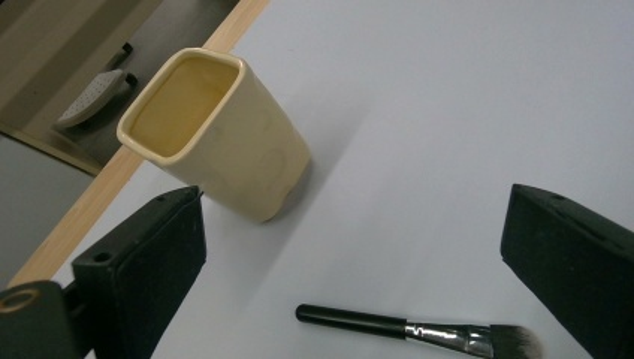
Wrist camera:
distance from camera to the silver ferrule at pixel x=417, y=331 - 0.187 m
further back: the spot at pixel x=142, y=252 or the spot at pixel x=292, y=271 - The spot at pixel x=292, y=271
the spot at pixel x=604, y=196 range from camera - 0.189 m
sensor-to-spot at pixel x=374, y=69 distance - 0.300 m
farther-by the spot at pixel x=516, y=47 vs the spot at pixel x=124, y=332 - 0.195 m
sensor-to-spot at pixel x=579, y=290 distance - 0.068 m
